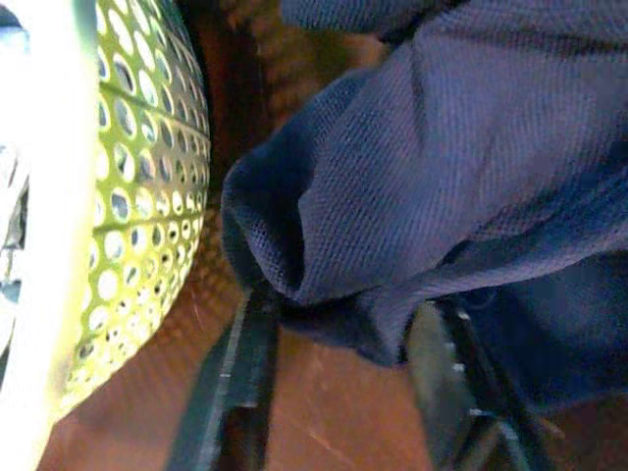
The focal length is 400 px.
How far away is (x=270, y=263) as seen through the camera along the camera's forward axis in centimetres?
9.0

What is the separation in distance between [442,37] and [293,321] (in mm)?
68

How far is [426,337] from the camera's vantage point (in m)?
0.084

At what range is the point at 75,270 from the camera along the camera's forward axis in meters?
0.083

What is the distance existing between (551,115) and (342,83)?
45 millimetres

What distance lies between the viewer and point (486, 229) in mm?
81

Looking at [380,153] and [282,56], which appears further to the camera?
[282,56]

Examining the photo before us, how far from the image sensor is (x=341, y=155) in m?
0.080

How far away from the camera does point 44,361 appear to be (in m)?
0.083

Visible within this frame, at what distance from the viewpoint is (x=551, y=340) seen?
9.6 centimetres

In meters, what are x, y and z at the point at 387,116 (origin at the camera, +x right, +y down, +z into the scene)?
(0.014, -0.023, 0.077)

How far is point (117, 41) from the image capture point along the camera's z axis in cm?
9.1

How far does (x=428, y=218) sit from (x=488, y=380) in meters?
0.030

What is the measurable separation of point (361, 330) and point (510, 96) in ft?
0.189

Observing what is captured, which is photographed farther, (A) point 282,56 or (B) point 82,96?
(A) point 282,56

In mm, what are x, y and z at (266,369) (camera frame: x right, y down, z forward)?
(-9, 24, 72)
